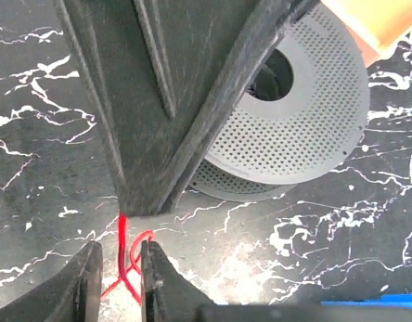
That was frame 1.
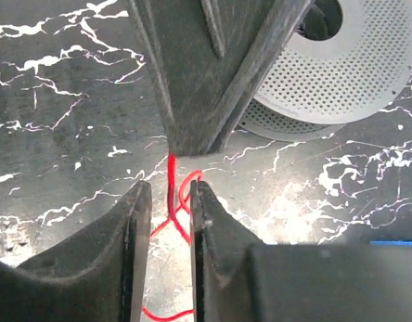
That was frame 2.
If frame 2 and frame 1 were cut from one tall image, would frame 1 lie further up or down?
Up
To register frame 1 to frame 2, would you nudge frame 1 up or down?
Up
